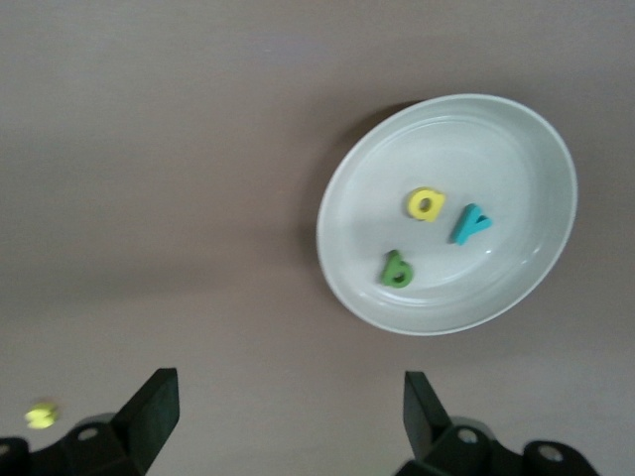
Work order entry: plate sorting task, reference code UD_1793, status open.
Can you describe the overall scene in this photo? A white oval-looking plate sits on a plain greyish-beige surface, holding three small letter-shaped pieces in yellow, blue and green. Another small yellow object lies on the surface at the lower left. Two black gripper fingers reach in from the bottom edge.
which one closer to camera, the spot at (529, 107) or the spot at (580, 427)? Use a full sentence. Depth-wise, of the spot at (529, 107) and the spot at (580, 427), the nearer is the spot at (529, 107).
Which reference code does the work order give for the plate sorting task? UD_1793
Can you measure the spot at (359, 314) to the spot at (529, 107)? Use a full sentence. The spot at (529, 107) lies at a distance from the spot at (359, 314) of about 20.4 centimetres.
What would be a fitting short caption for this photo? Colorful letters on a white plate
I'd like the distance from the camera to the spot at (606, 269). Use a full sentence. The depth at the spot at (606, 269) is 34.9 centimetres.
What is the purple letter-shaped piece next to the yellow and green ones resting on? No piece there is purple; the one beside the yellow and green pieces is blue, and it rests on a white plate.
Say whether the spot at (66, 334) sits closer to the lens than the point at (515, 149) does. no
